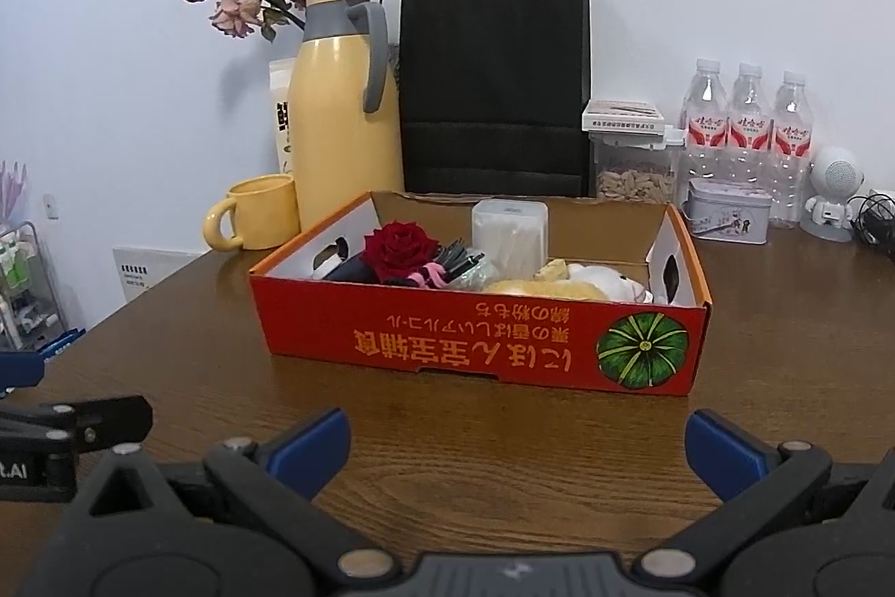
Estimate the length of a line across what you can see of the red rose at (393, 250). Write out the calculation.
Physical size: about 5.1 cm
Edges: (369, 267), (424, 231)
Apparent size = sqrt((424 - 369)^2 + (267 - 231)^2) = 66 px
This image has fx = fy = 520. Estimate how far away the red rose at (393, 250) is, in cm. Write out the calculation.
Depth = focal length * physical size / apparent size = 520 * 5.1 / 66 = 40.2 cm
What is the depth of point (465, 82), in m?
0.630
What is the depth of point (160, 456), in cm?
26.4
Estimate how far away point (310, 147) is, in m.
0.547
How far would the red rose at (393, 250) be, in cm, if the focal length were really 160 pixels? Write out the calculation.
Depth = focal length * physical size / apparent size = 160 * 5.1 / 66 = 12.4 cm
